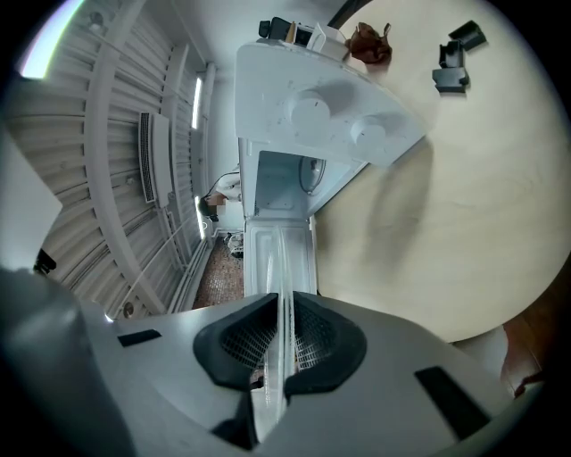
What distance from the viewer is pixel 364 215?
26.2 cm

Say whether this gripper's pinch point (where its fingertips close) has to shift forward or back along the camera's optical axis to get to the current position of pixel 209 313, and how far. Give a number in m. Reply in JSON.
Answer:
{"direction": "back", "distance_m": 0.039}

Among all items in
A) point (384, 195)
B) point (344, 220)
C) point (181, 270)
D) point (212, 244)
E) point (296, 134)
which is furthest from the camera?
point (212, 244)

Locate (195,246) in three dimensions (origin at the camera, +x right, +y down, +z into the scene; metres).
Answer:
(-2.768, 0.597, 3.840)

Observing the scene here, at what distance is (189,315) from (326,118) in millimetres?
184

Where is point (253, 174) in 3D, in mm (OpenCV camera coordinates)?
(-55, -101, 241)

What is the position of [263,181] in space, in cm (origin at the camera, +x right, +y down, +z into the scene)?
(-7.6, -18.4, 51.5)

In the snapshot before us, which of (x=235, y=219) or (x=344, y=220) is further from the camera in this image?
(x=235, y=219)

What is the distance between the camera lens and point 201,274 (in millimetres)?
3370

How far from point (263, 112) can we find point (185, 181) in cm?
410.1

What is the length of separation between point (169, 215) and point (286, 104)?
3.330m

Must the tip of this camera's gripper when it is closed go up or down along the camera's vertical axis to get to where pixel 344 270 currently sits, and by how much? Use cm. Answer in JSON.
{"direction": "down", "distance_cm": 5.5}

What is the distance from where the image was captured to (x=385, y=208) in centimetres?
21.0

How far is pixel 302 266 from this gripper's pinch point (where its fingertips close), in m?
0.363

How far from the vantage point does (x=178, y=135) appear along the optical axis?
2.313m

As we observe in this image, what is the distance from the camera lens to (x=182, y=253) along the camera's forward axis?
291.7cm

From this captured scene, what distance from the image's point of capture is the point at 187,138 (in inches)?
108.85

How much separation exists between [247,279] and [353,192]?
38.6 centimetres

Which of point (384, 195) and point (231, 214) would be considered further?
point (231, 214)

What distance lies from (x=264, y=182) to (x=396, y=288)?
51.6 centimetres

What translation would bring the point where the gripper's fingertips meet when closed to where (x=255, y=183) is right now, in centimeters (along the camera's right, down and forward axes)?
(-4.9, -14.6, 16.2)

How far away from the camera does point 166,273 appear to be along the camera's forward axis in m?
2.423

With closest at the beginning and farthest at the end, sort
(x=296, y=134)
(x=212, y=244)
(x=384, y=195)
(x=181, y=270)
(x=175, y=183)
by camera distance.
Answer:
(x=296, y=134) < (x=384, y=195) < (x=175, y=183) < (x=181, y=270) < (x=212, y=244)

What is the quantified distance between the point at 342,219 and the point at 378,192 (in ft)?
0.412

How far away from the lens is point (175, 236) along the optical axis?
2672 mm

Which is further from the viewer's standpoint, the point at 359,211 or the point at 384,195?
the point at 359,211

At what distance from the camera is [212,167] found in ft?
11.856
